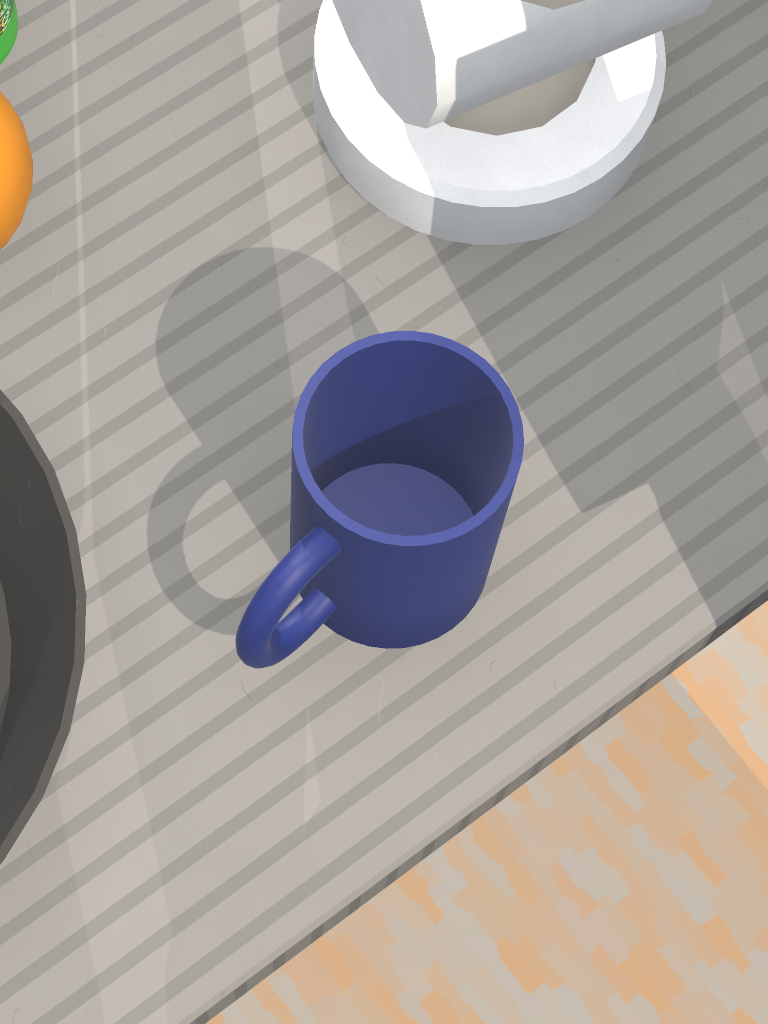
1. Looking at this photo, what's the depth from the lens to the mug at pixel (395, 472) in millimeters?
691 millimeters.
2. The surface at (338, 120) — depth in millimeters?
703 millimeters.
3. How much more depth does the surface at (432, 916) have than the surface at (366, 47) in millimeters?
671 millimeters.
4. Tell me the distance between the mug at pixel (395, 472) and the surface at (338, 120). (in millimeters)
120 millimeters.
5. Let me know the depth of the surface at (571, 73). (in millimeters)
682 millimeters.
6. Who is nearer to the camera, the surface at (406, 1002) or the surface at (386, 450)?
The surface at (386, 450).
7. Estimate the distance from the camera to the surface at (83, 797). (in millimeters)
653 millimeters.
